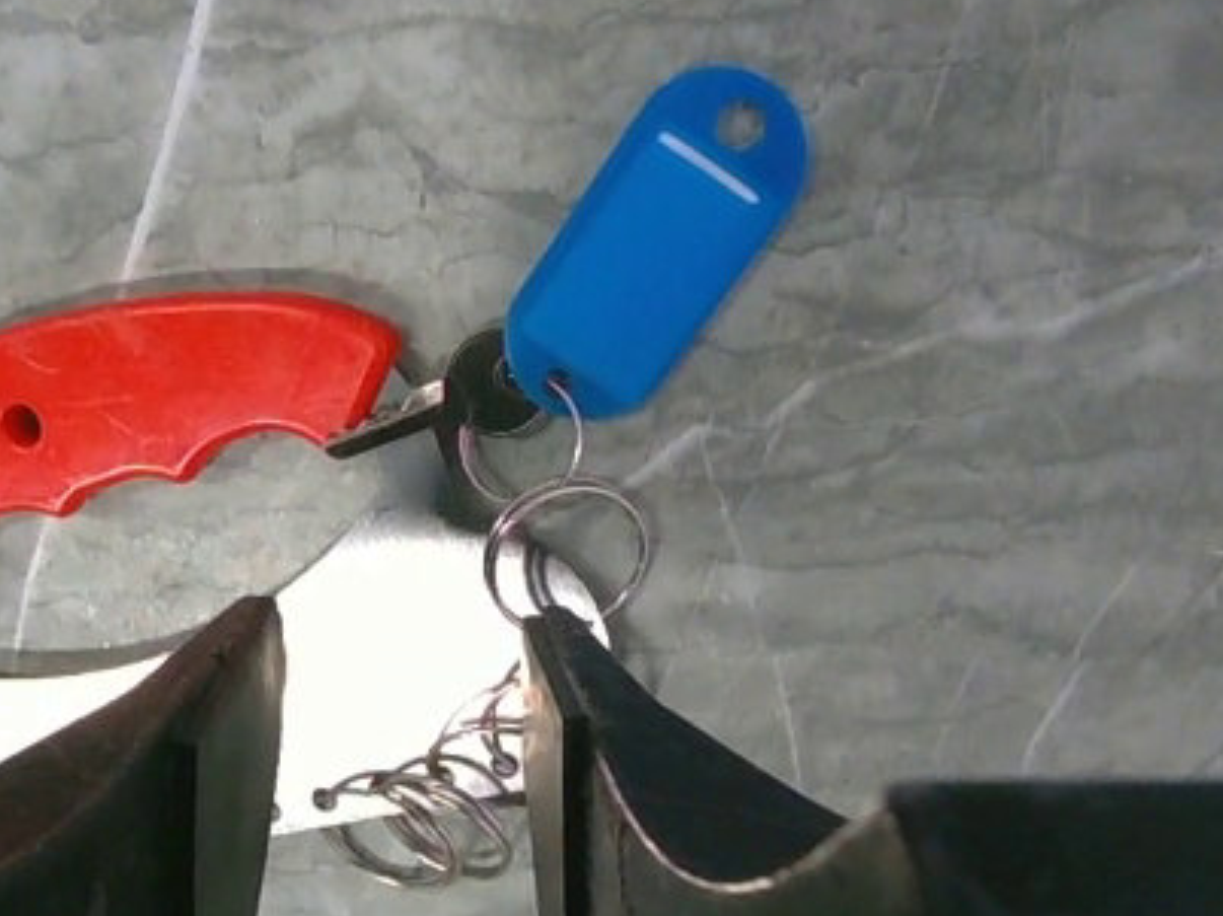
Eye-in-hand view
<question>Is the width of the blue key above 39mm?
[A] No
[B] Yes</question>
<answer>[A]</answer>
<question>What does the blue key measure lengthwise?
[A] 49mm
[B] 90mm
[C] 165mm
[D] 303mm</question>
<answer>[A]</answer>
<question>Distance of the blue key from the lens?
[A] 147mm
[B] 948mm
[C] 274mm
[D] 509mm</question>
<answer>[A]</answer>
